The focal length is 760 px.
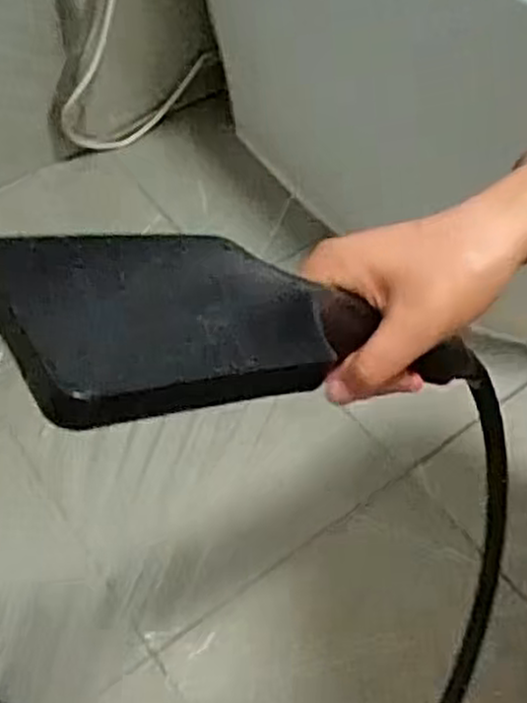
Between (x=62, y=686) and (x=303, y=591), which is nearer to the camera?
(x=62, y=686)

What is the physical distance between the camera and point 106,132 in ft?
3.405

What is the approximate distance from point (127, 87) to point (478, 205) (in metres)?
0.790

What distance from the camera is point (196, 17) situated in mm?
1001

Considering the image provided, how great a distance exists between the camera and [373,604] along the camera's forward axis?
710 millimetres

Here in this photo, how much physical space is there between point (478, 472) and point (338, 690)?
0.259 m

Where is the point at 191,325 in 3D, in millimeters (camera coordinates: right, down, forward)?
(-24, -8, 249)

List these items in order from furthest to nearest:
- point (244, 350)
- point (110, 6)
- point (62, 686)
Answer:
1. point (110, 6)
2. point (62, 686)
3. point (244, 350)

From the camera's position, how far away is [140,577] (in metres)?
0.708

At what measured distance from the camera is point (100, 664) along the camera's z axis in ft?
2.171

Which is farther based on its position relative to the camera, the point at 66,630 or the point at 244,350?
the point at 66,630

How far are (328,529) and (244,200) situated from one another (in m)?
0.489

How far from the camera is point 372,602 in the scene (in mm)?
711

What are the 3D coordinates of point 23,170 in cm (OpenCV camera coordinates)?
(-31.9, -23.9, 100.2)

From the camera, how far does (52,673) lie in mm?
653

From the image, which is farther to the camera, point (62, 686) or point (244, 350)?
point (62, 686)

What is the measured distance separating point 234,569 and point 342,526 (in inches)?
4.52

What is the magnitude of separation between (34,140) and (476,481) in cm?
69.0

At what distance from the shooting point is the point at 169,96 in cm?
106.0

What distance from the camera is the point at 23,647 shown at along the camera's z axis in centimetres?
66.0

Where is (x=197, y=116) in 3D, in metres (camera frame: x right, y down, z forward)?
(-0.096, -0.336, 1.101)

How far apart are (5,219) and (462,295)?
0.818 metres

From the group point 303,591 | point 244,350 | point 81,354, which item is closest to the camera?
point 81,354
